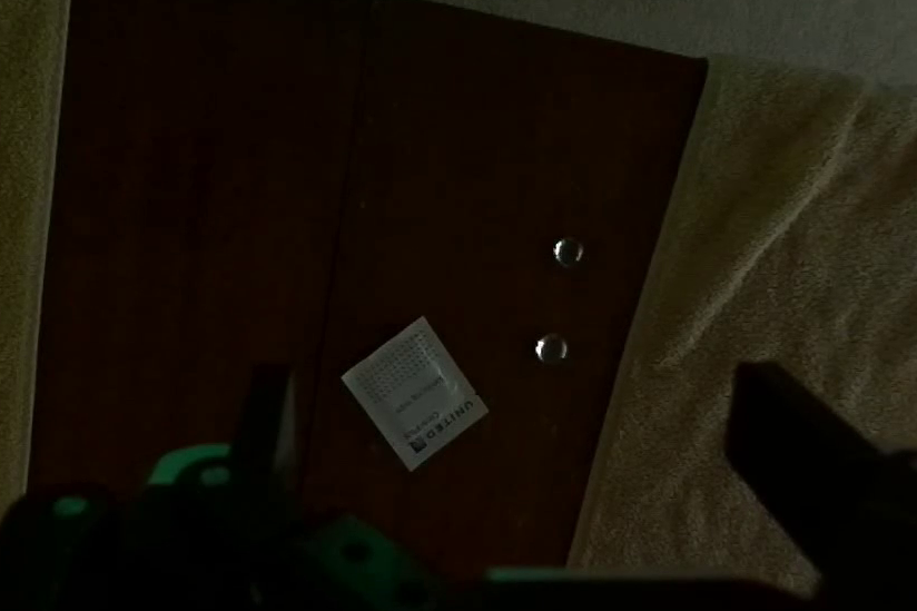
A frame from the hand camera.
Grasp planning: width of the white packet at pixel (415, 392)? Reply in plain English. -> Roughly 6.5 centimeters.
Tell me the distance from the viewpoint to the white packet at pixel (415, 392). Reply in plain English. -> Close to 51.4 centimeters.
